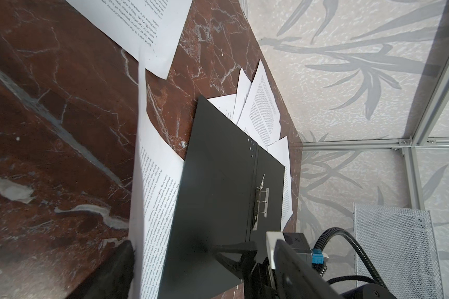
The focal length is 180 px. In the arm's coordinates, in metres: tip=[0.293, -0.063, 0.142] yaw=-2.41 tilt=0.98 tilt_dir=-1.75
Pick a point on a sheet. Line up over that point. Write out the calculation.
Sheet: at (139, 19)
Where the gripper would land: (102, 209)
Gap right in the picture ≈ 0.031 m
Gap up in the picture ≈ 0.207 m
Picture right, in the arm's axes = (cos(yaw), sin(yaw)) = (cos(-2.41), sin(-2.41)) = (-0.744, -0.668)
Picture up, in the arm's axes = (-sin(yaw), cos(yaw)) = (0.668, -0.744)
Move = gap right × picture right + gap up × picture up = 0.031 × (-0.744, -0.668) + 0.207 × (0.668, -0.744) = (0.115, -0.175) m
Target = tip + move = (0.293, -0.063) + (0.115, -0.175) = (0.408, -0.238) m
Length of the move = √(0.115² + (-0.175)²) = 0.209 m
Lined up before moving (within 0.02 m)? 0.209 ≥ 0.02, so no
